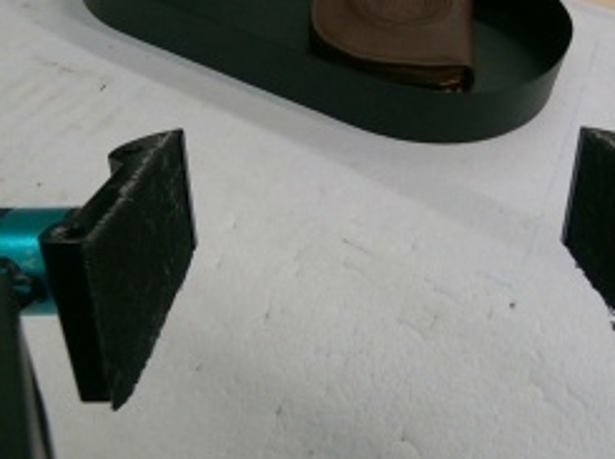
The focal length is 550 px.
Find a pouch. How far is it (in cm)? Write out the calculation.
Location: (390, 16)
Endpoints: (312, 0), (474, 34)
Size in the image = √((474 - 312)² + (34 - 0)²) = 166 px
Physical size ≈ 8.4 cm
Distance = focal length · physical size / size in the image = 550 · 8.4 / 166 = 27.8 cm
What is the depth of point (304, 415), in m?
0.163
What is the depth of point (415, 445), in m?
0.159
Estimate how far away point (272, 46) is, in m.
0.250
